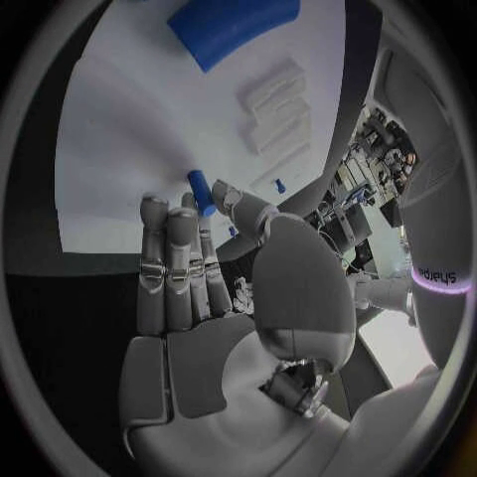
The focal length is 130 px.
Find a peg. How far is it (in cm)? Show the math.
Pixel: (199, 190)
Edges: (194, 170), (209, 216)
Size in the image = √((209 − 194)² + (216 − 170)²) = 48 px
Physical size ≈ 4.1 cm
Distance = focal length × physical size ÷ size in the image = 130 × 4.1 ÷ 48 = 11.1 cm
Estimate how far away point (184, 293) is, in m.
0.08
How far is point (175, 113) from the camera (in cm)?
7.4
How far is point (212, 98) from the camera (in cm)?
7.7
